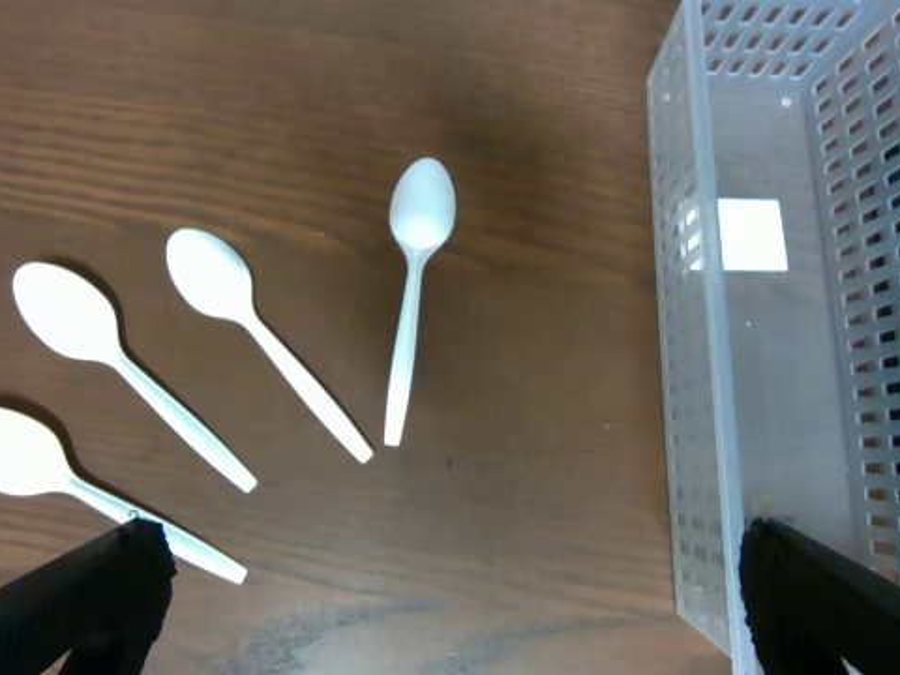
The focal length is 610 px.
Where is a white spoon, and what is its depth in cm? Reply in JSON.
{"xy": [66, 310], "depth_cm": 32.4}
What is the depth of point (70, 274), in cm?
32.7
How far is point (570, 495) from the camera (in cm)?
32.6
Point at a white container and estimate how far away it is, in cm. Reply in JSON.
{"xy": [842, 413], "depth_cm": 34.2}
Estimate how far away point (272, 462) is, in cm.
32.1
